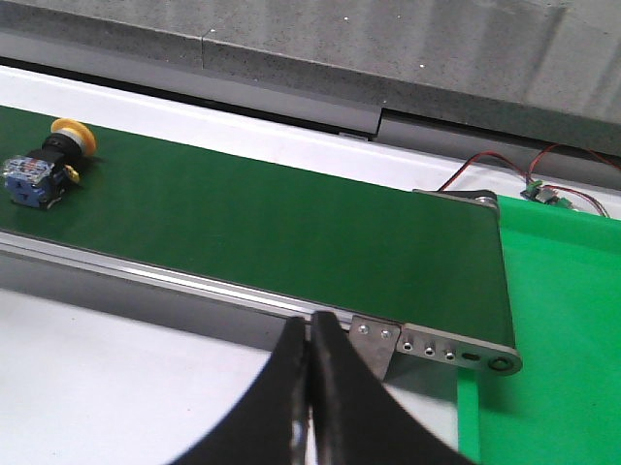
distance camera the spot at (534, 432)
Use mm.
343mm or so.
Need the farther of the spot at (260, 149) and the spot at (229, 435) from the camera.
Probably the spot at (260, 149).
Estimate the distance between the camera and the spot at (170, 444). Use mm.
Its depth is about 317mm.
